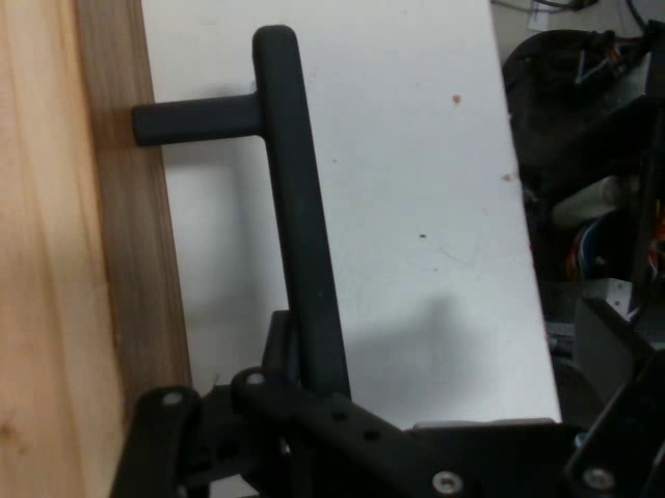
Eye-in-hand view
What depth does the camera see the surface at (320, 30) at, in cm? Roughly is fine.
27 cm
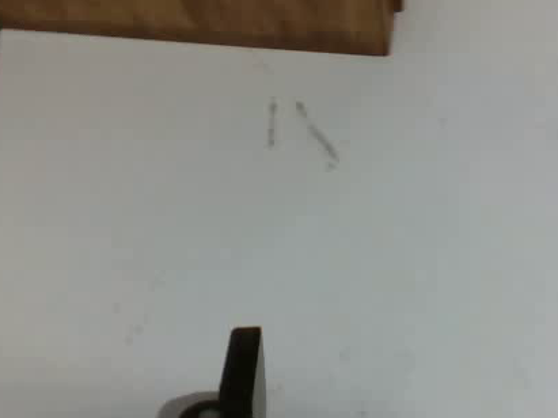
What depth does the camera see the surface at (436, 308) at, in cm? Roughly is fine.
41 cm
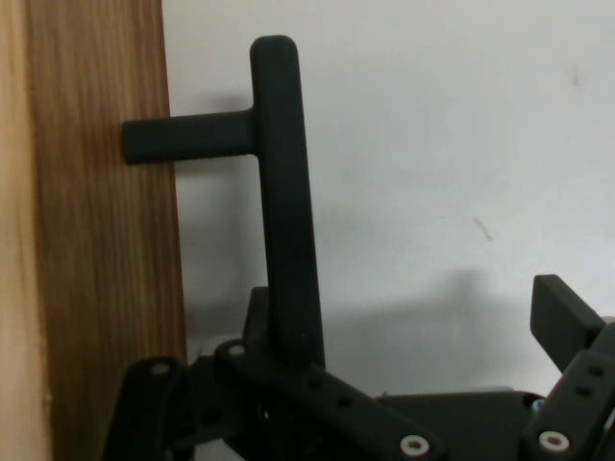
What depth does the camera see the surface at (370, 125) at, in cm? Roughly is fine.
20 cm
